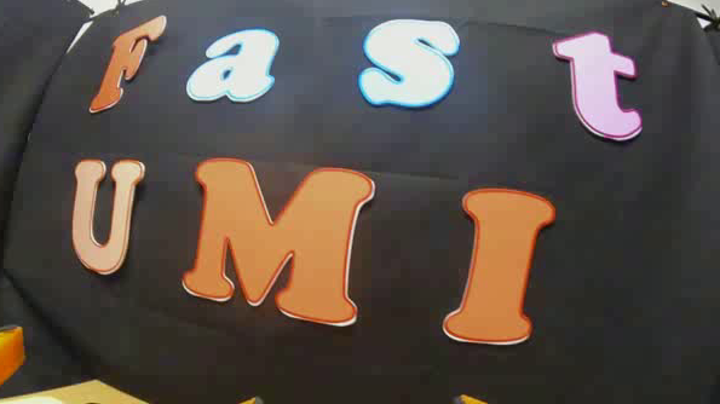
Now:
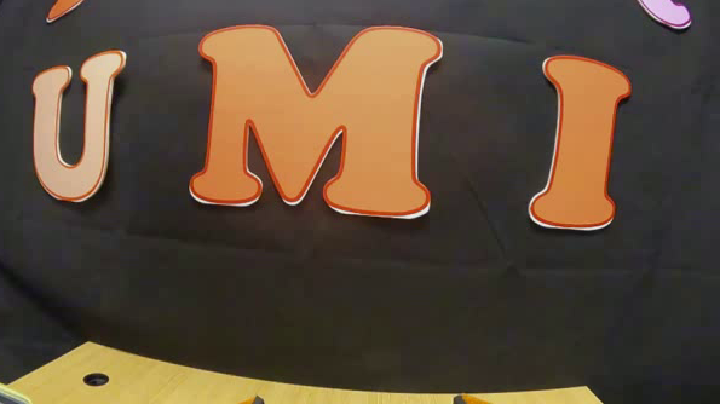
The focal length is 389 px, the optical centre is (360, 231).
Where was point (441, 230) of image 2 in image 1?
[368, 335]
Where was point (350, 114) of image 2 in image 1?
[298, 241]
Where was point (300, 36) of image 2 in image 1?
[268, 171]
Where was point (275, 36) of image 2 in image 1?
[249, 171]
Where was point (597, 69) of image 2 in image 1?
[517, 199]
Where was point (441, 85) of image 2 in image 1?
[372, 219]
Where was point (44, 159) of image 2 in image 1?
[80, 235]
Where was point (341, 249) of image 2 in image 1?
[292, 341]
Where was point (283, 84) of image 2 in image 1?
[252, 212]
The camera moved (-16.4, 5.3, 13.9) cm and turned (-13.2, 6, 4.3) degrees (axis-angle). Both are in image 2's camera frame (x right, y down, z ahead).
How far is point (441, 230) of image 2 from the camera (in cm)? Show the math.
Match in image 1: (368, 335)
Lens distortion: too large to triangulate
Depth: about 53.4 cm
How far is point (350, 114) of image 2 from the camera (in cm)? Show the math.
Match in image 1: (298, 241)
Lens distortion: too large to triangulate
Depth: about 50.0 cm
